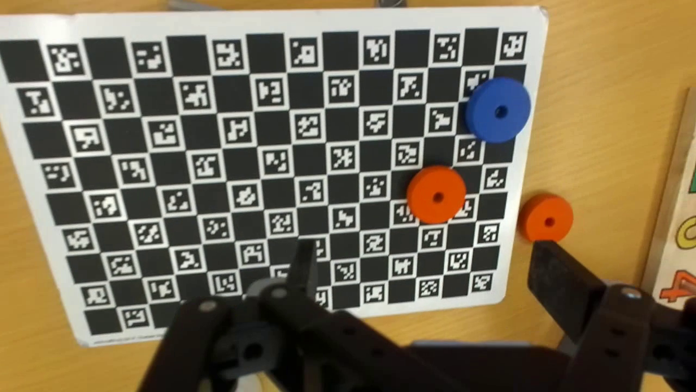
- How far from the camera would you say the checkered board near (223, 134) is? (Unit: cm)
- 22.7 cm.
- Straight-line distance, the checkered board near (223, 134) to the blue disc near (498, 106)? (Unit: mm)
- 163 mm.
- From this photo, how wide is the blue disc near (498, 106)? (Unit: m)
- 0.037 m.
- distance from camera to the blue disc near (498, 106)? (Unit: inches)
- 9.4 in.
